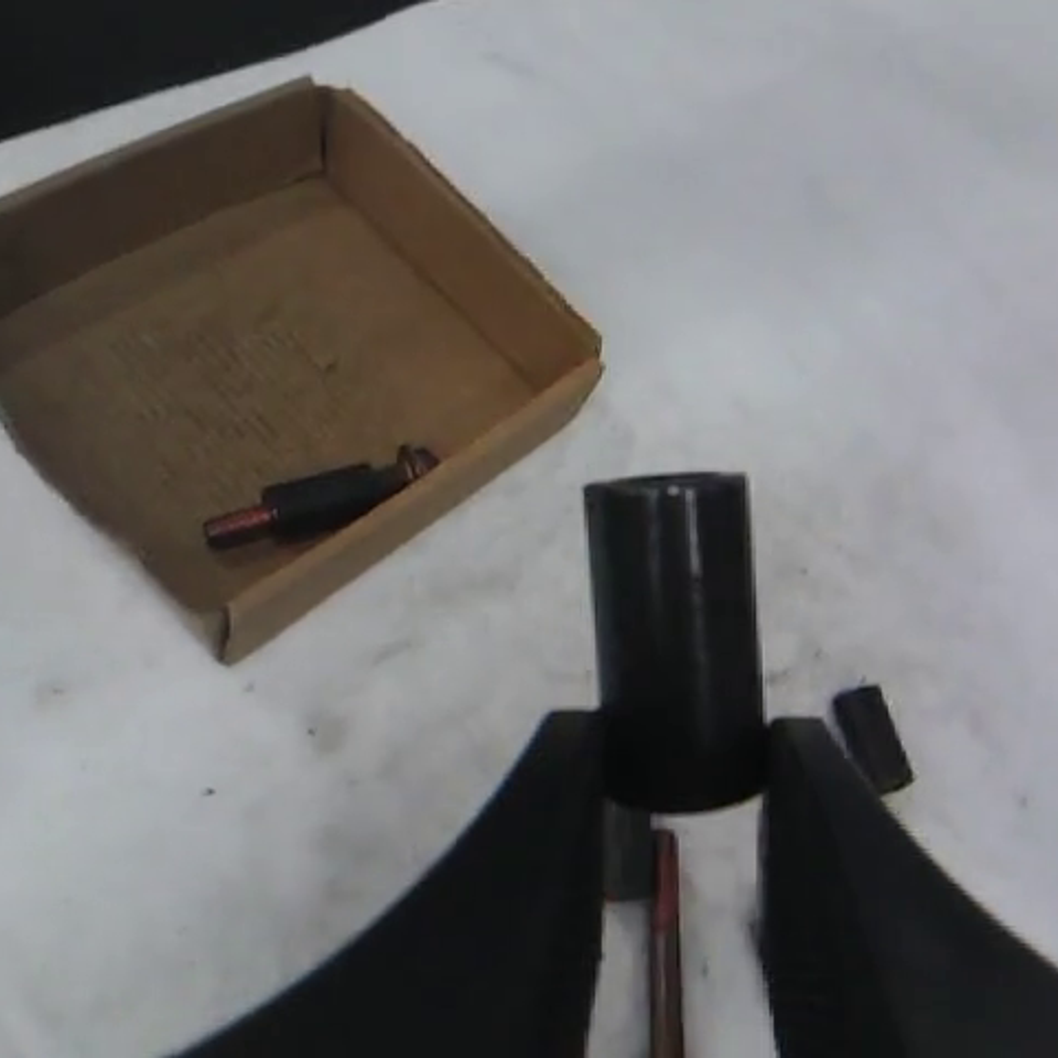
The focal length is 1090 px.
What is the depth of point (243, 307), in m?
0.389
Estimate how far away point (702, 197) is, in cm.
49.2
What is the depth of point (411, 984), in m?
0.068
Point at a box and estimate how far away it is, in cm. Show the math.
Position in the image: (254, 298)
Edge pixels: (48, 479), (451, 185)
Span in the image = sqrt((451 - 48)**2 + (479 - 185)**2) = 499 px
Real span ~ 16.4 cm
Distance from the camera = focal length * real span / span in the image = 1090 * 16.4 / 499 = 35.8 cm
